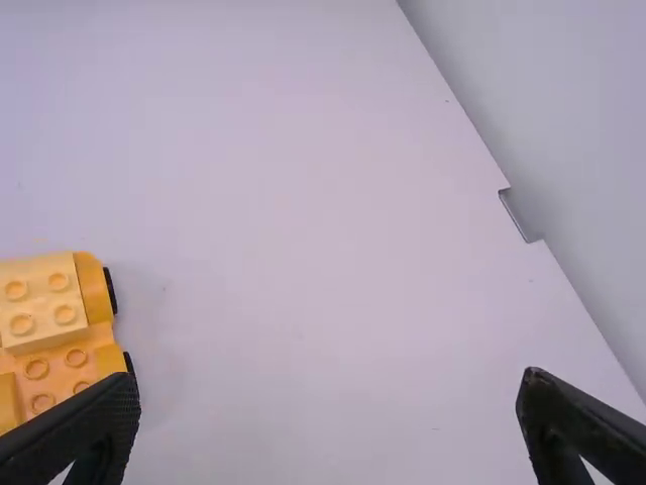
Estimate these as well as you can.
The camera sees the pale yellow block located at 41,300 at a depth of 7.0 in.
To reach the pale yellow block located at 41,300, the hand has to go left.
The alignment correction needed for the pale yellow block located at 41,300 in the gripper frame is 5.1 in to the left and 1.0 in down.
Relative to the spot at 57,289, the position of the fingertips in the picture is lower.
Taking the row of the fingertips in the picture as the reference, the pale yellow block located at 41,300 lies above it.
